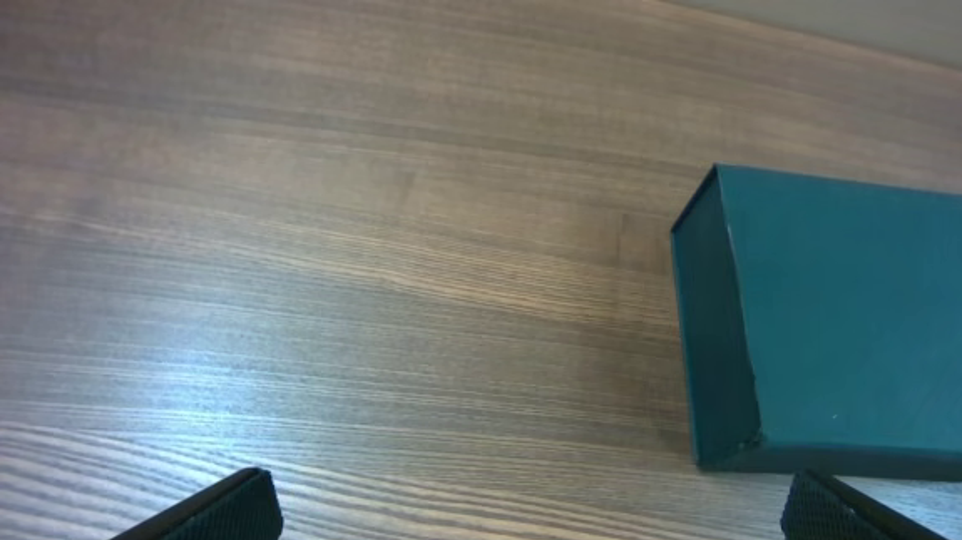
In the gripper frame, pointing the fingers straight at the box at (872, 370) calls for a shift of 7 in right and 4 in down.
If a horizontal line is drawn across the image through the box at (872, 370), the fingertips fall below it.
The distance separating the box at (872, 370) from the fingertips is 11 in.
